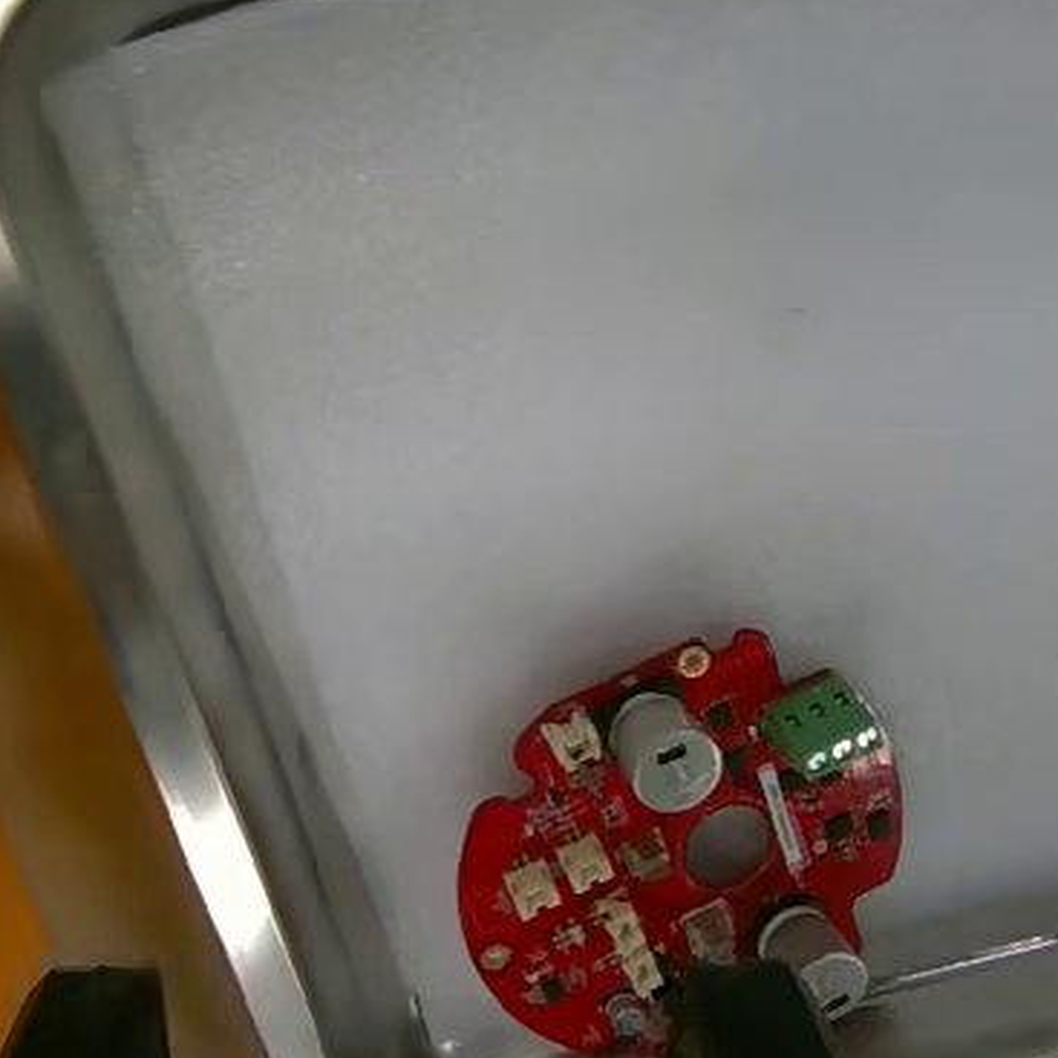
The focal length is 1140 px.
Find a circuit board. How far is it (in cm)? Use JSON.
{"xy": [644, 848], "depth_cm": 21.4}
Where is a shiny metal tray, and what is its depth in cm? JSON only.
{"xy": [376, 283], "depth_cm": 18.5}
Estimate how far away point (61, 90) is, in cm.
16.3
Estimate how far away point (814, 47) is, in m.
0.177
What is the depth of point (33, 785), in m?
0.216
